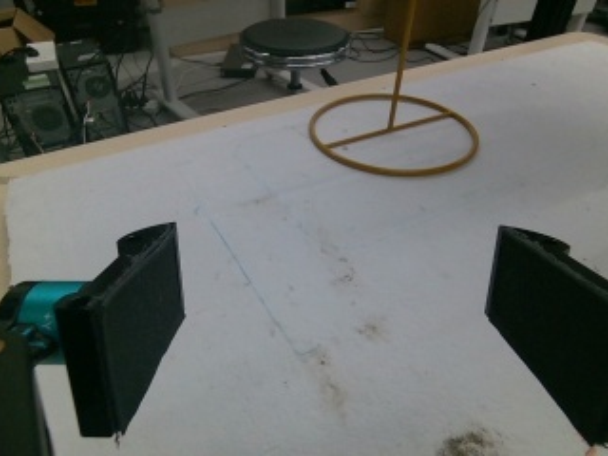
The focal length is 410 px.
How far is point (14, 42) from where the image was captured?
1887 mm

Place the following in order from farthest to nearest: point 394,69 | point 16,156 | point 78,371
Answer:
point 394,69, point 16,156, point 78,371

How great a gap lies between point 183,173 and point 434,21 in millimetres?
2560

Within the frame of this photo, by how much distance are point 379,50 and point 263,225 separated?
2418mm

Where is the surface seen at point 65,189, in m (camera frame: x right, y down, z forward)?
(-0.195, -0.032, 0.331)

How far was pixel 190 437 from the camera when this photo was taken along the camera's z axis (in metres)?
0.19

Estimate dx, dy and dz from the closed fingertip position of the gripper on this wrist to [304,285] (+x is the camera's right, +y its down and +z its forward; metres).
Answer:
(-0.007, 0.029, 0.143)

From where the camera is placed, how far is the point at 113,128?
5.055ft

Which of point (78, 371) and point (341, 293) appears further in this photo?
point (341, 293)

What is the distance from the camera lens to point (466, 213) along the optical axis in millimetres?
313

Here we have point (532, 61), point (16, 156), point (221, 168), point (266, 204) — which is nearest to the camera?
point (266, 204)

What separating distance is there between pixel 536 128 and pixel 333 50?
788mm

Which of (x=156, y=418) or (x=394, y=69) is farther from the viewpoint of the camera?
(x=394, y=69)

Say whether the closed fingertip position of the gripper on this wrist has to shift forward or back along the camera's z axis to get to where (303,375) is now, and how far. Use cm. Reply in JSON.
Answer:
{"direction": "forward", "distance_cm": 9.8}

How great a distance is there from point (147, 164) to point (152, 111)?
1632 millimetres

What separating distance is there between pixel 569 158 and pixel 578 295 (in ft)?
1.19

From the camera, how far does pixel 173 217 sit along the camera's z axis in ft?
1.00

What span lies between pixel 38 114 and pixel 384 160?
1.26 meters

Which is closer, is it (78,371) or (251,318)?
(78,371)

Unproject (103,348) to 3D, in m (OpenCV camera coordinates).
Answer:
(-0.032, 0.019, 0.065)

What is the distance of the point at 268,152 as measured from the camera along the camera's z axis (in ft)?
1.23

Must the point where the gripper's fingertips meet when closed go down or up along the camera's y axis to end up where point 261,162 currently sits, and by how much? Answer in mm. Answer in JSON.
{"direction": "up", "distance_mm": 65}

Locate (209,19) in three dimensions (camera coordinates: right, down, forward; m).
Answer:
(-0.387, -0.855, 1.678)

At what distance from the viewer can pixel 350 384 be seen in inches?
8.18

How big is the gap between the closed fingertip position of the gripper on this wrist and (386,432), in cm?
12.0

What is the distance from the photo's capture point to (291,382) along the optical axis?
20.8 centimetres

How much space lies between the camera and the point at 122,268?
0.249 feet
